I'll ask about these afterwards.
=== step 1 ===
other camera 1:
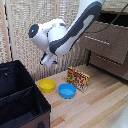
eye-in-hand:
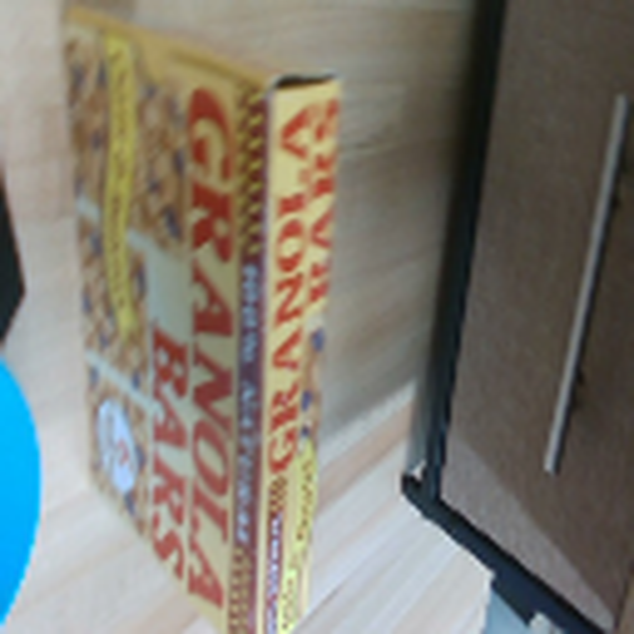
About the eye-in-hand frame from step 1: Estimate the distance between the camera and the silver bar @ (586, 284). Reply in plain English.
Approximately 438 mm.
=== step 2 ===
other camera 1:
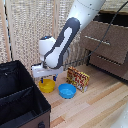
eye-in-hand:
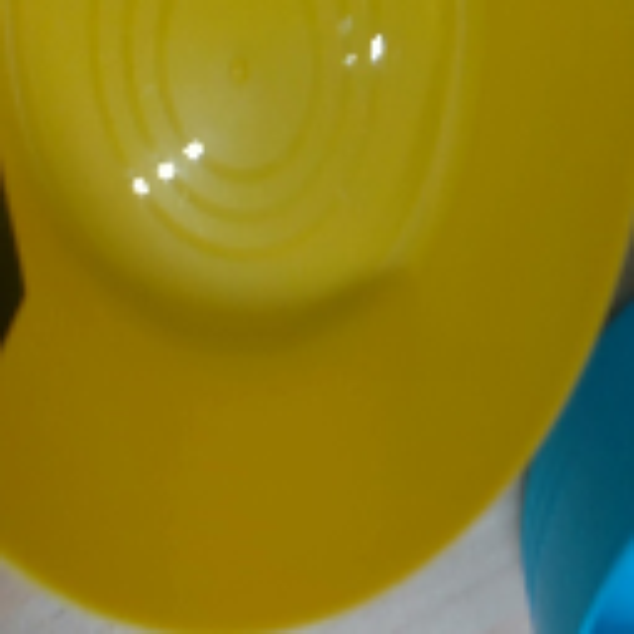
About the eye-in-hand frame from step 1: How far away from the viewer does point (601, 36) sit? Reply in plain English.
Looks like 416 mm.
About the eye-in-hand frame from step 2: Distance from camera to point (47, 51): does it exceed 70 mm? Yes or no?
yes
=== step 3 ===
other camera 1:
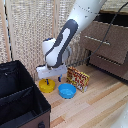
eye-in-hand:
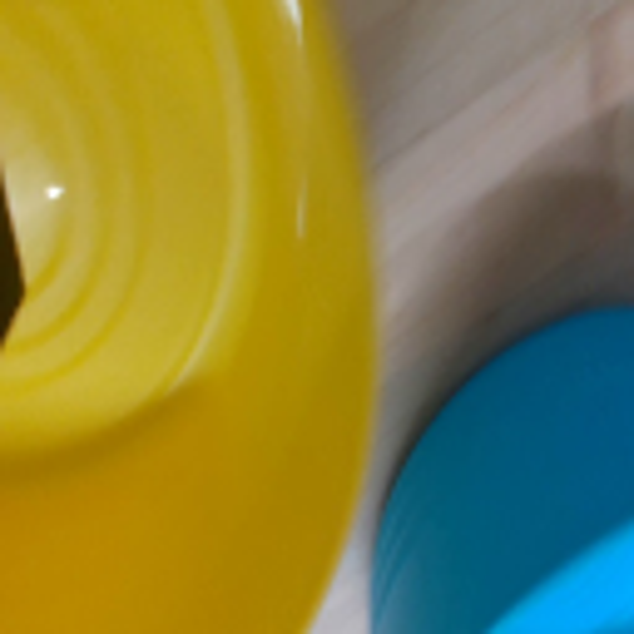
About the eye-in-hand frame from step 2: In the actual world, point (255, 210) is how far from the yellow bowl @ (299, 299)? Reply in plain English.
Close to 17 mm.
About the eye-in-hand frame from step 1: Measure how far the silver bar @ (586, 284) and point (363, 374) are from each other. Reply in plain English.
About 167 mm, straight-line.
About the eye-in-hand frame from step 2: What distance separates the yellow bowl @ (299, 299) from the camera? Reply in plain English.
Around 131 mm.
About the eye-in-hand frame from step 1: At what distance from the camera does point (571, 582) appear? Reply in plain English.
About 490 mm from the camera.
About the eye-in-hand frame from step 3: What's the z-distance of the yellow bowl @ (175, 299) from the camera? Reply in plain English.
I'd estimate 109 mm.
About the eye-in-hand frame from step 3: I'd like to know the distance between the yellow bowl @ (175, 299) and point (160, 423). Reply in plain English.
Just about 18 mm.
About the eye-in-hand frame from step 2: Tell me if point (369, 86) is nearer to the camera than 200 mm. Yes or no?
yes
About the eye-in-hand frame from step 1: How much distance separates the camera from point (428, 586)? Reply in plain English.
670 mm.
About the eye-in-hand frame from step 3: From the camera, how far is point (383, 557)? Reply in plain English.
132 mm or so.
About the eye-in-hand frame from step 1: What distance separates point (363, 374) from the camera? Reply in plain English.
Roughly 472 mm.
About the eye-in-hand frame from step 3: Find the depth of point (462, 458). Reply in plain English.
Its depth is about 117 mm.
